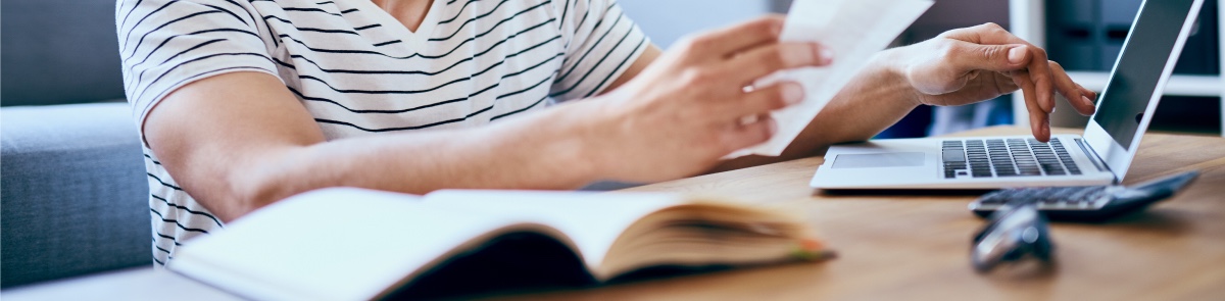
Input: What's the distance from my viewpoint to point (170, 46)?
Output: Close to 119.5 cm.
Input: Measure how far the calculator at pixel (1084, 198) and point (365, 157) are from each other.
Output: My estimate is 45.6 cm.
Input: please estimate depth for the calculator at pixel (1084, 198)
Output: About 98.9 cm.
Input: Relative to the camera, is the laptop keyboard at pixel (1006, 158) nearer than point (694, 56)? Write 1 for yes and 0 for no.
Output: 0
